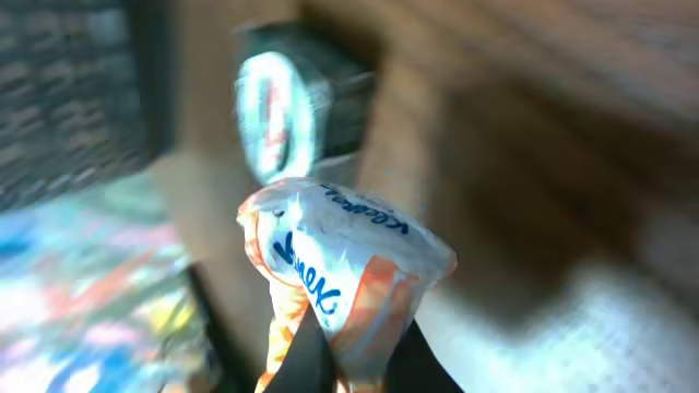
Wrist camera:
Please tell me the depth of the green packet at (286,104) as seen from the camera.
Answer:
Roughly 12 centimetres from the viewpoint.
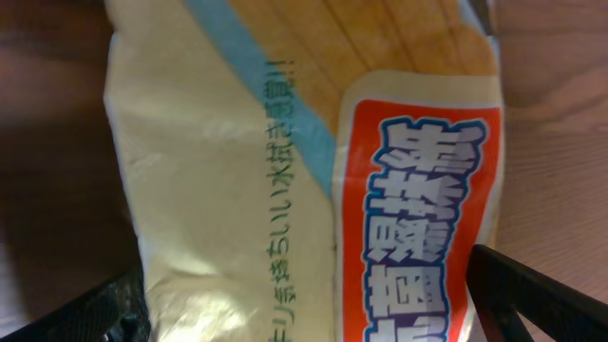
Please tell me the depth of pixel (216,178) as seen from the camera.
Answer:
Roughly 10 centimetres from the viewpoint.
